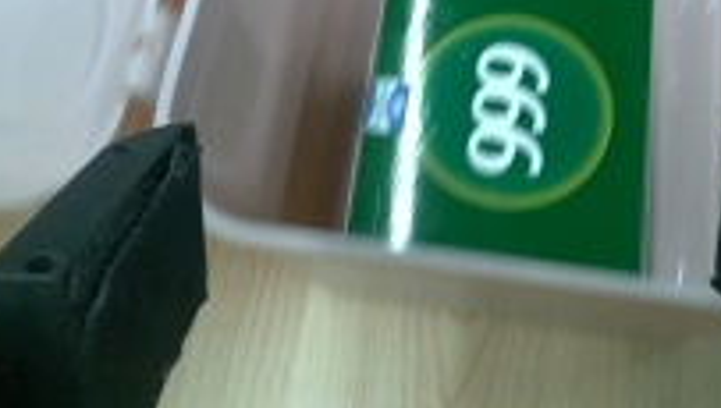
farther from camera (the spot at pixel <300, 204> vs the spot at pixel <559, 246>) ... the spot at pixel <300, 204>
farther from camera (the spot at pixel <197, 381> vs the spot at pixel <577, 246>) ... the spot at pixel <197, 381>
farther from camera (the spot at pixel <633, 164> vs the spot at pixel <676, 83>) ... the spot at pixel <676, 83>
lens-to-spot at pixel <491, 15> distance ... 0.248 m
